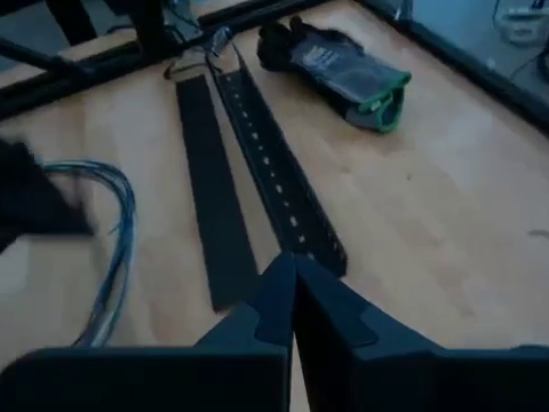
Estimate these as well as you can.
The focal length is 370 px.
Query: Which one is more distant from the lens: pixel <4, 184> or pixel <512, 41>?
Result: Pixel <512, 41>.
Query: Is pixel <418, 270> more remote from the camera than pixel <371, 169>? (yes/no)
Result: No.
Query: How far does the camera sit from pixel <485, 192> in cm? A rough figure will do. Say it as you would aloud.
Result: Forty-one centimetres.
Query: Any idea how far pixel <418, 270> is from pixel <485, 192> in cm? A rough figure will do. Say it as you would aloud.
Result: Thirteen centimetres.
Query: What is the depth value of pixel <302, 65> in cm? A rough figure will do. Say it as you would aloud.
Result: Fifty-one centimetres.
